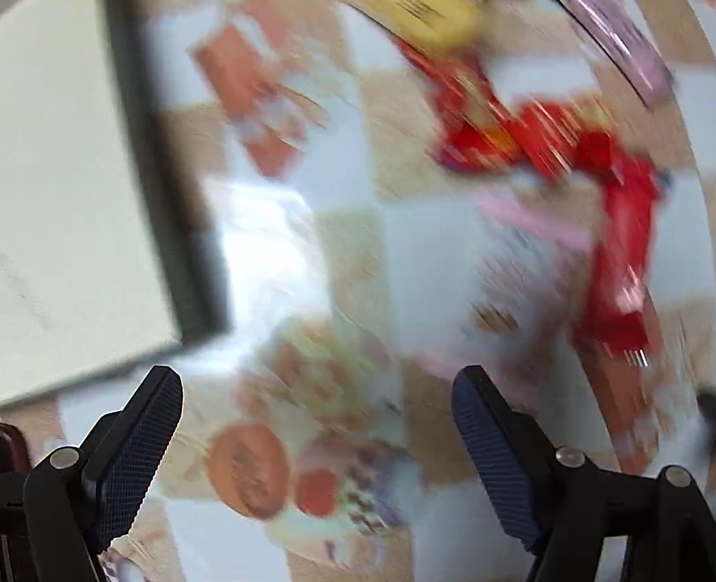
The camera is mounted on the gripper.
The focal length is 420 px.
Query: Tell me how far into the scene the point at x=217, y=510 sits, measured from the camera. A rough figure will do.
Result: about 0.21 m
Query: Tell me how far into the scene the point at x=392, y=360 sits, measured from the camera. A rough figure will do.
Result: about 0.21 m
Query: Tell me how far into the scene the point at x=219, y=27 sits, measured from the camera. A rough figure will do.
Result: about 0.20 m
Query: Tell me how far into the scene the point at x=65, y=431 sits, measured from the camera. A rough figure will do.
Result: about 0.21 m
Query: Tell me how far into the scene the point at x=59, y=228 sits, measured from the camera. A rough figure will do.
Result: about 0.20 m
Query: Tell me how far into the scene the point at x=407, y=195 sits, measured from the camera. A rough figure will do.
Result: about 0.21 m
